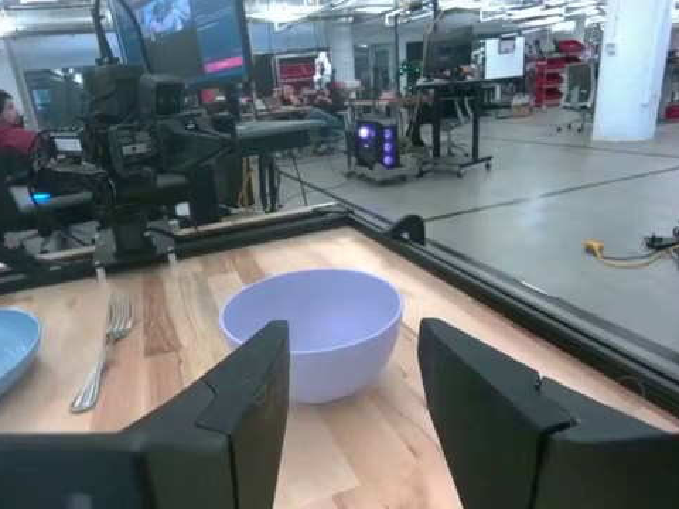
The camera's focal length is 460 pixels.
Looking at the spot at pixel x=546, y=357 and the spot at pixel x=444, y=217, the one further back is the spot at pixel x=444, y=217.
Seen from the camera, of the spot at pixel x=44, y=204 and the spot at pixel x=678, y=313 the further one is the spot at pixel x=678, y=313.
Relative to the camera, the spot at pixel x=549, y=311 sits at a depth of 46 cm.
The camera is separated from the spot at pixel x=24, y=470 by 3 cm.
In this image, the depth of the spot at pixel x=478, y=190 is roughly 430 cm.
